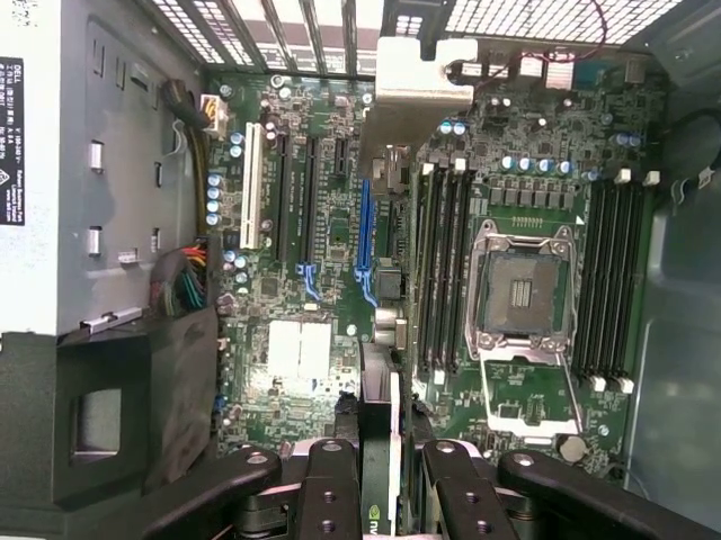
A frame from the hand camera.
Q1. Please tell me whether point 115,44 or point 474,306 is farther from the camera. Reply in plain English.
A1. Point 474,306, by depth.

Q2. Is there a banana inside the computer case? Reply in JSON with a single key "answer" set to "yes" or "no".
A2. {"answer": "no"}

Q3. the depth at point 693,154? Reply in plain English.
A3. It's 284 millimeters away.

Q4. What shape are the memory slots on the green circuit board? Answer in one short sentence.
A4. They are long, thin, straight strips.

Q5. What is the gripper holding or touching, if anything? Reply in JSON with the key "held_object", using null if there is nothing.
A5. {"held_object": "graphics card"}

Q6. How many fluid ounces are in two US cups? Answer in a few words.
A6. 16 fluid ounces

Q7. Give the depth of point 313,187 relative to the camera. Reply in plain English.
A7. 313 millimeters.

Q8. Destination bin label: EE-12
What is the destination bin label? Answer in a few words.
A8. EE-12

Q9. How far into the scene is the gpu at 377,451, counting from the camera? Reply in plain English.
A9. It's 127 millimeters away.

